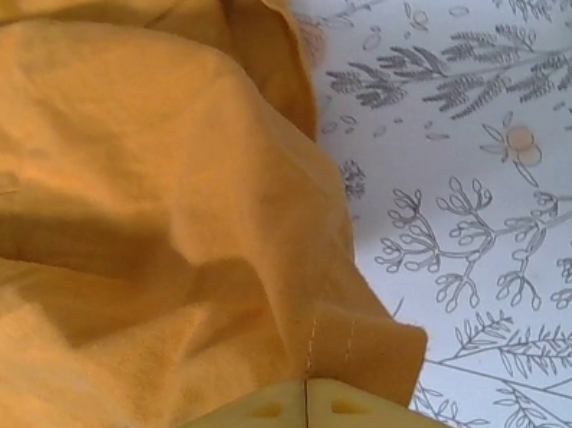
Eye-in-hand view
1. Checking: how far is pixel <548, 82> from my camera right now (mm)? Tell me briefly.
From the viewpoint of this photo, pixel <548, 82> is 229 mm away.
2. If I drew a straight line from pixel <118, 78> to pixel <12, 391>, how long would it be (mm)? Tell me briefly.
The Euclidean distance from pixel <118, 78> to pixel <12, 391> measures 119 mm.
3. distance pixel <468, 139> and pixel <548, 82>
(in mm) Tell me briefly.
Between pixel <468, 139> and pixel <548, 82>, the distance is 41 mm.
4. Tell me how far it is between pixel <445, 160> and pixel <254, 405>. (in mm) Tell me briefly.
distance from pixel <445, 160> to pixel <254, 405> is roughly 172 mm
5. Tell me which of pixel <445, 160> and pixel <254, 405> is more distant from the lens. Tell me briefly.
Of pixel <445, 160> and pixel <254, 405>, the one with the larger depth is pixel <445, 160>.
6. depth of pixel <85, 79>
(in mm) Tell me briefly.
The distance between the lens and pixel <85, 79> is 216 mm.
7. What's the camera's distance to pixel <12, 391> (mm)? Tell me briefly.
The distance between the lens and pixel <12, 391> is 201 mm.
8. How far is pixel <118, 78> from me, looking through this camera (mm)? Tell me briefly.
The estimated depth of pixel <118, 78> from the camera is 213 mm.
